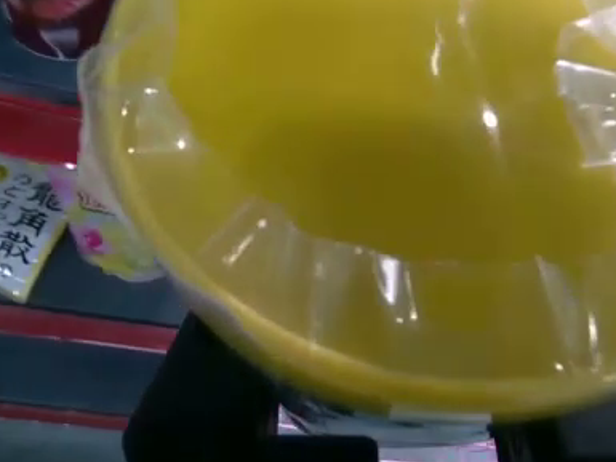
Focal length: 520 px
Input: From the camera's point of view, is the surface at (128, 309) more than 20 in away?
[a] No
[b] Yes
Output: [b]
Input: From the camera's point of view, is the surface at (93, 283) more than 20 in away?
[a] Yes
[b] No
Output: [a]
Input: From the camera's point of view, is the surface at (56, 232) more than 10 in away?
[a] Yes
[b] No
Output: [a]
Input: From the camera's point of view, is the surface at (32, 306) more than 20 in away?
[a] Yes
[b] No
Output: [a]
